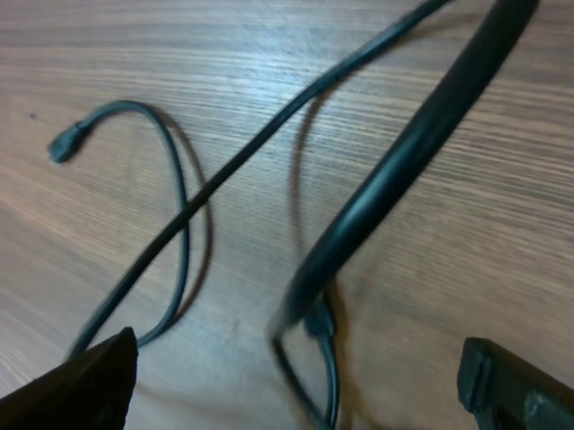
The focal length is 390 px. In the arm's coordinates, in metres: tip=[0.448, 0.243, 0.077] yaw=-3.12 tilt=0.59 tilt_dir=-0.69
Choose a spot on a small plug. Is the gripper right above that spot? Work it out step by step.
Small plug: pixel (66, 143)
Going straight down, the gripper lands at: (391, 284)
Offset right in the image ≈ -0.231 m
Offset up in the image ≈ 0.074 m
Image right, in the arm's axes = (cos(yaw), sin(yaw)) = (cos(-3.12), sin(-3.12)) = (-1.000, -0.022)
Image up, in the arm's axes = (-sin(yaw), cos(yaw)) = (0.022, -1.000)
Move = offset right × image right + offset up × image up = -0.231 × (-1.000, -0.022) + 0.074 × (0.022, -1.000) = (0.233, -0.069) m
New position = tip + move = (0.448, 0.243) + (0.233, -0.069) = (0.681, 0.174) m
Length of the move = √(0.233² + (-0.069)²) = 0.243 m
Lined up (within 0.02 m)? 0.243 ≥ 0.02, so no
